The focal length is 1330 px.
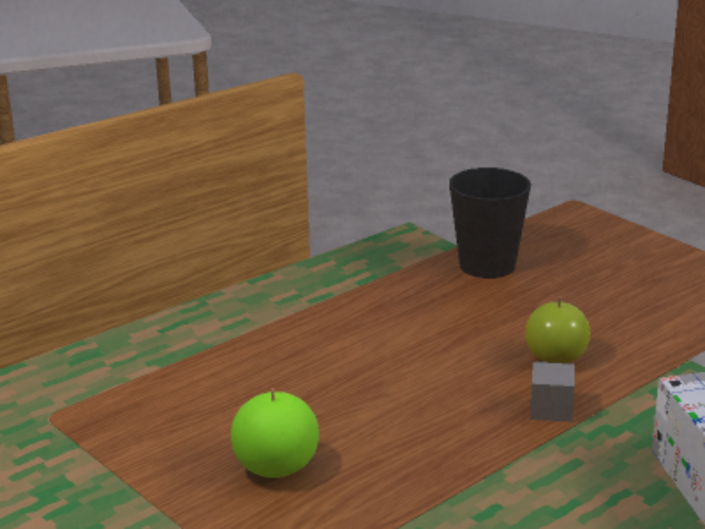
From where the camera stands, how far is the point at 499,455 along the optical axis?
3.593ft

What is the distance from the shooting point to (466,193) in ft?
4.59

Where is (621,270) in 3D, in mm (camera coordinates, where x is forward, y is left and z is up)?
(1391, -285, -7)

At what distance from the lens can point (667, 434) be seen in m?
1.06

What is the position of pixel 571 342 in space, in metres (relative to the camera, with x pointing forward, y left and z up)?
(1.192, -0.199, -0.071)

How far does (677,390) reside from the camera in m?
1.04

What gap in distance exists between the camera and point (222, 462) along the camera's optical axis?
1.10m

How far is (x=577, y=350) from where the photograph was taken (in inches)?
47.15

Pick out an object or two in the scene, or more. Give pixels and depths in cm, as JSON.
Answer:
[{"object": "cup", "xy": [489, 219], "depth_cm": 134.0}, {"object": "block", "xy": [552, 392], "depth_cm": 112.6}]

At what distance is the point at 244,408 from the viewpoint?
1065 mm

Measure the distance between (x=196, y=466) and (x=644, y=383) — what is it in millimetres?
406

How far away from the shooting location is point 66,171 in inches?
57.41
